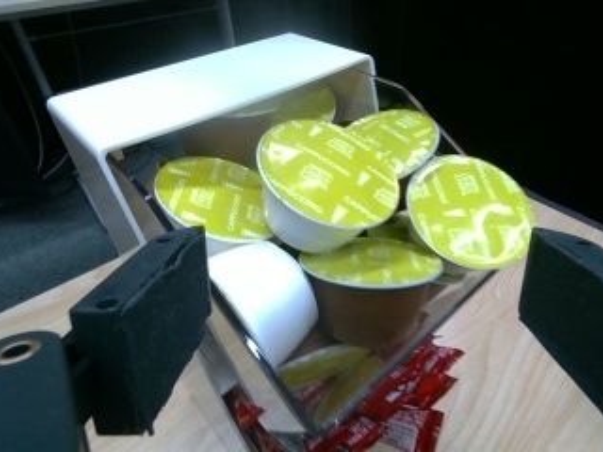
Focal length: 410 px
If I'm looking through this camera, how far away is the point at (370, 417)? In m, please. 0.221 m
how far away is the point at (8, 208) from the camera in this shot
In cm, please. 163.3 cm
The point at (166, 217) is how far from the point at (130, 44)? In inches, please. 68.8 in
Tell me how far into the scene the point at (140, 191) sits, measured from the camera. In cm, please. 14.0 cm
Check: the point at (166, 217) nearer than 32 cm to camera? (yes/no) yes
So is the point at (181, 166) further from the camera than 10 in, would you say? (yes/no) no
